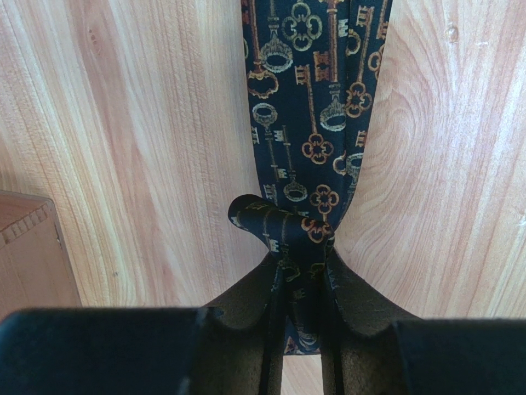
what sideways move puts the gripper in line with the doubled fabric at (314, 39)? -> right: 0.003 m
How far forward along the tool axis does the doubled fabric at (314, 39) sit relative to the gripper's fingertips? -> 0.020 m
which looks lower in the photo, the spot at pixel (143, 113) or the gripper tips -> the gripper tips
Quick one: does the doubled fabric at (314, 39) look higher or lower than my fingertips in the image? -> higher
